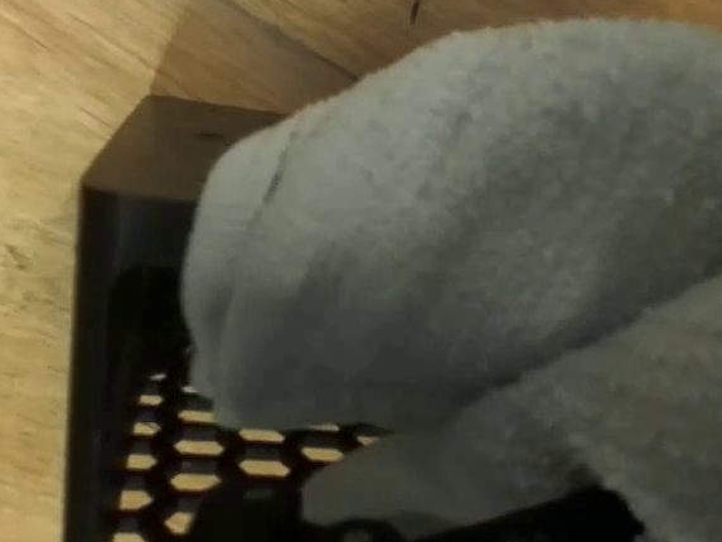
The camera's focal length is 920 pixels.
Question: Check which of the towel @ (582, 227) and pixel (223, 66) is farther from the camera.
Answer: pixel (223, 66)

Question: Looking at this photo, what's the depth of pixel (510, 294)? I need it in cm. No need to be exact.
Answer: 14

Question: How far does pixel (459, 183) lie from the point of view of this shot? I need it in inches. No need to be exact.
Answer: 5

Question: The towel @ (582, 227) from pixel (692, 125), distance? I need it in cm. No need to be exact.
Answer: 2

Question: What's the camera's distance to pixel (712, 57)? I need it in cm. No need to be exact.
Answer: 13

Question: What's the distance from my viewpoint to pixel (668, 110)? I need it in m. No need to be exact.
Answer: 0.13

